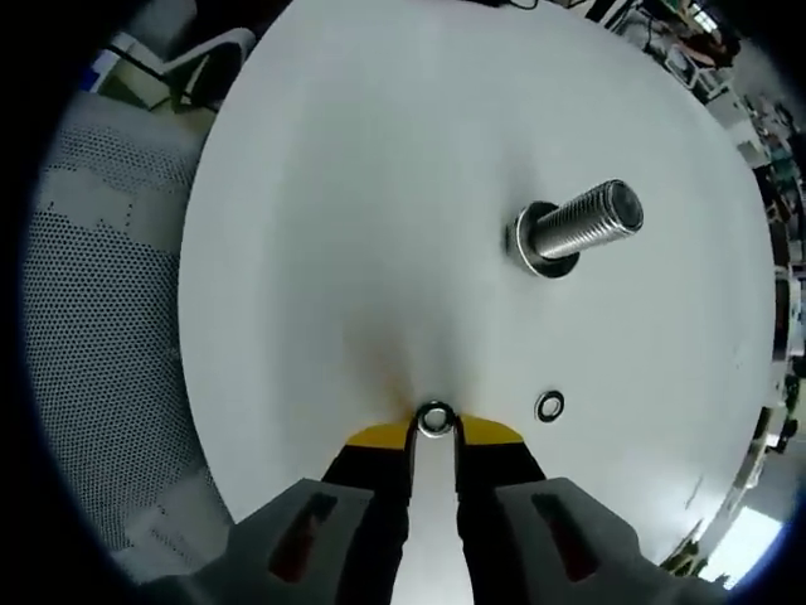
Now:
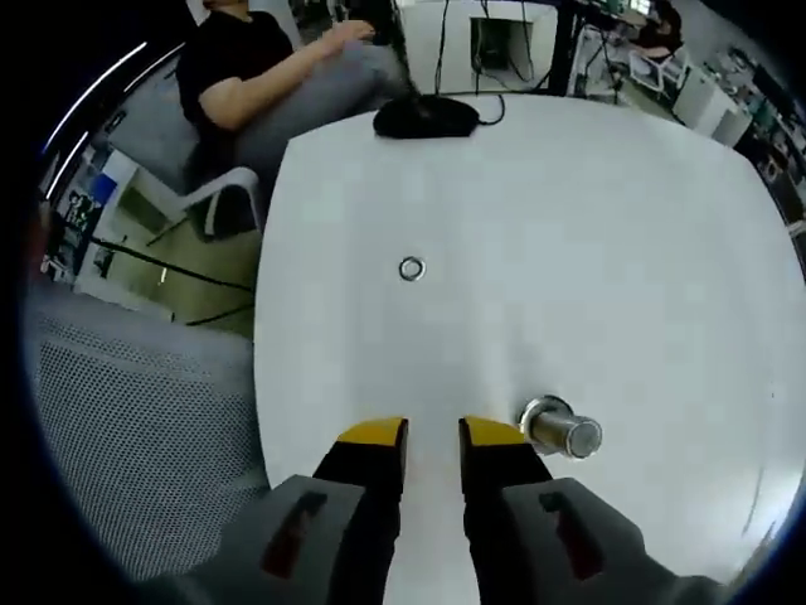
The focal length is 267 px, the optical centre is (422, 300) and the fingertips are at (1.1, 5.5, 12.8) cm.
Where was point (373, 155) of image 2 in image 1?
[395, 1]
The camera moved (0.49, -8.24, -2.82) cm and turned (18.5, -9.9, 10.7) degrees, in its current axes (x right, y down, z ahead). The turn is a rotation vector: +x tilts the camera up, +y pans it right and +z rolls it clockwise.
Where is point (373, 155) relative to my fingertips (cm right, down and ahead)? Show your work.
Match in image 1: (395, 1)
Lens distortion: too large to triangulate
Depth by eye ≈ 24.2 cm
Right of the camera ≈ -5.0 cm
Down from the camera ≈ -14.9 cm
From the fingertips = (right, down, depth) - fingertips = (-5.0, -14.9, 24.2) - (1.1, 5.5, 12.8) = (-6.1, -20.4, 11.4) cm
Between the fingers? no
